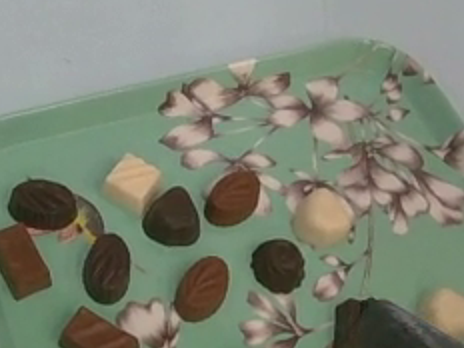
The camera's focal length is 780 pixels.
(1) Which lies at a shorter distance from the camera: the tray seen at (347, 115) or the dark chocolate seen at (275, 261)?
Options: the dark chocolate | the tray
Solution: the dark chocolate
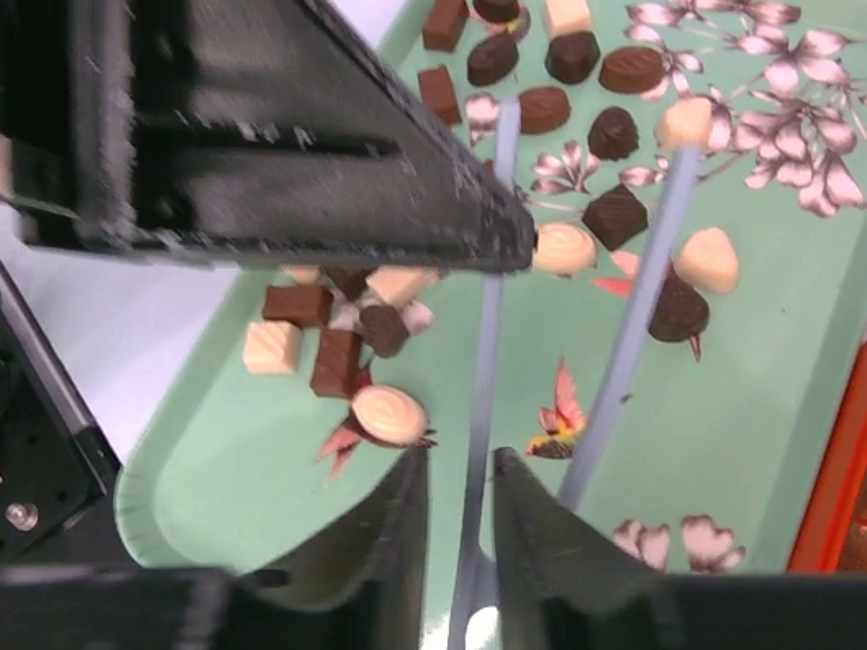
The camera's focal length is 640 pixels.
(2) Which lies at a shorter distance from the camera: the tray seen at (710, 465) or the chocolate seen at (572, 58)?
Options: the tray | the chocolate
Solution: the tray
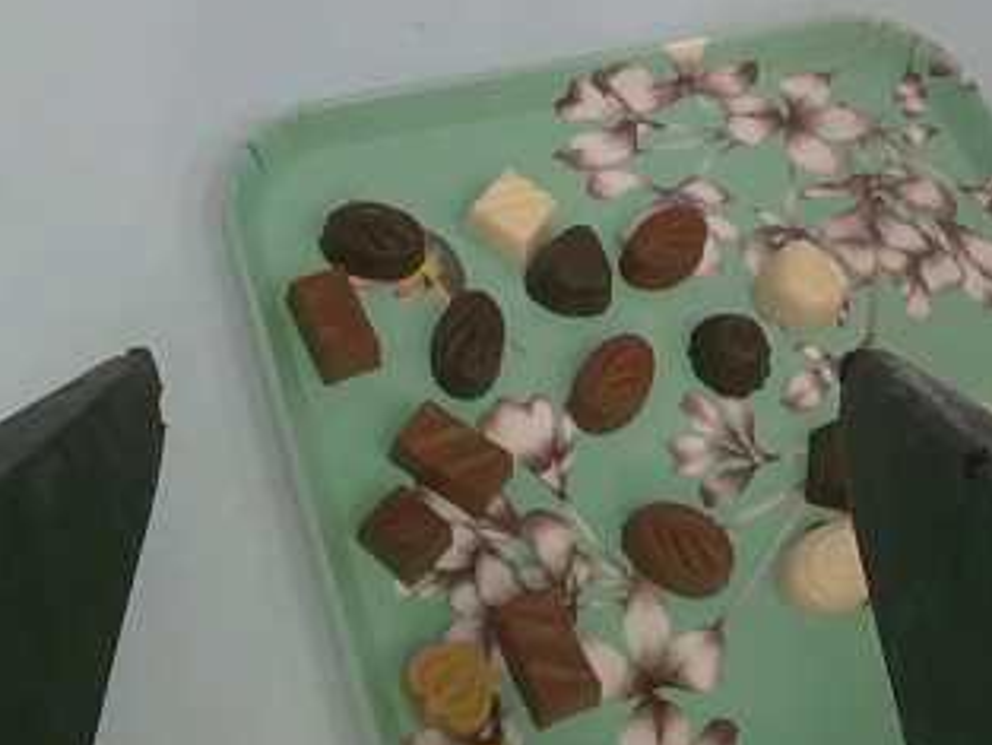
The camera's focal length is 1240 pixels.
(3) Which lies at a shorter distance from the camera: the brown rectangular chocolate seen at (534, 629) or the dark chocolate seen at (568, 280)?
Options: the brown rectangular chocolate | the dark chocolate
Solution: the brown rectangular chocolate
